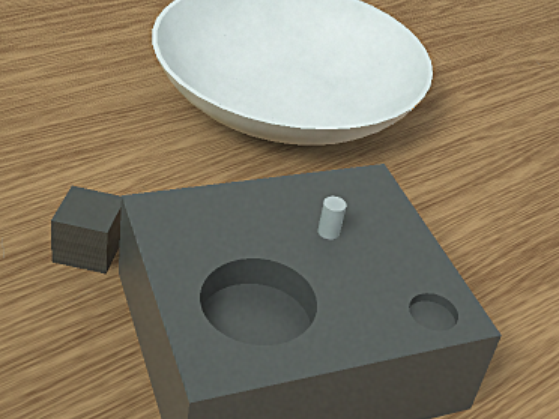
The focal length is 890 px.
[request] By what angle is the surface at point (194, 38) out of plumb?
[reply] roughly 47°
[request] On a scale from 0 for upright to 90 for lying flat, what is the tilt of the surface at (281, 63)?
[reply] roughly 88°
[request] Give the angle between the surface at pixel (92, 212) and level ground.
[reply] roughly 0°
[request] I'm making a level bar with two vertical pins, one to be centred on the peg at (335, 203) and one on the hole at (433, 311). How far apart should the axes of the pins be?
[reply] roughly 6.3 cm
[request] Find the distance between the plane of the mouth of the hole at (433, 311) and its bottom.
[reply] roughly 0.5 cm
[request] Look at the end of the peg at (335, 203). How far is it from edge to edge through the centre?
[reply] roughly 1.0 cm
